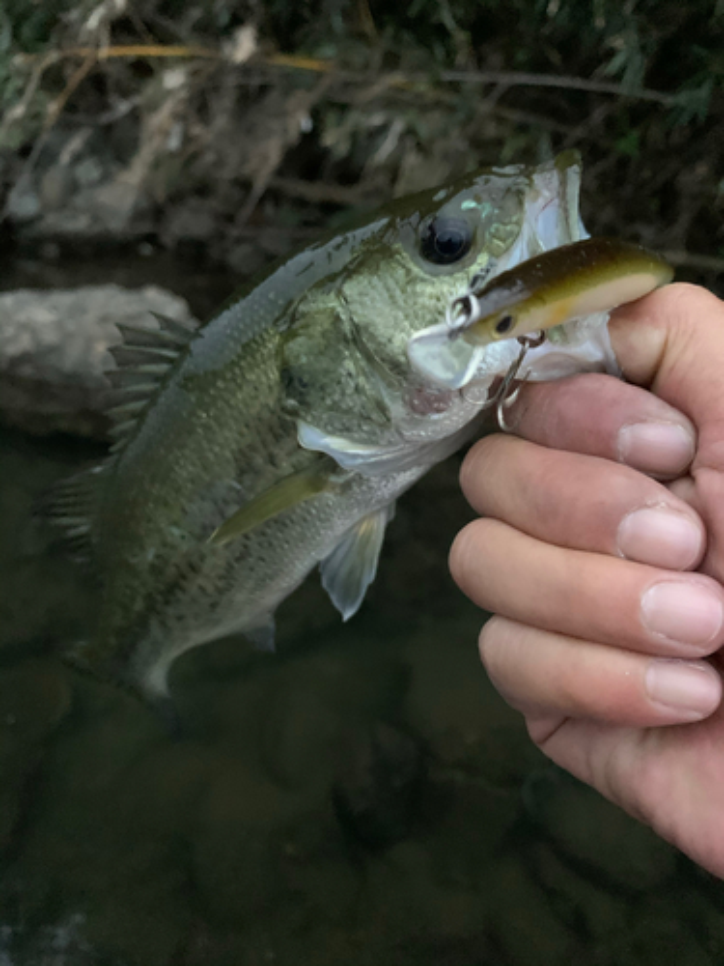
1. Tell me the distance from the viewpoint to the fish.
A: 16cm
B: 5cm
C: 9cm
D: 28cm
A
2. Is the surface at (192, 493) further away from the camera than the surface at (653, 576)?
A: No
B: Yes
B
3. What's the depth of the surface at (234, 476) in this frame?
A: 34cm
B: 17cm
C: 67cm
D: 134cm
B
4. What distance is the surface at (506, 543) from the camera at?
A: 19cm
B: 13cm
B
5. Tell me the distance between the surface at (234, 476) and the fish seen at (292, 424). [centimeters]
2cm.
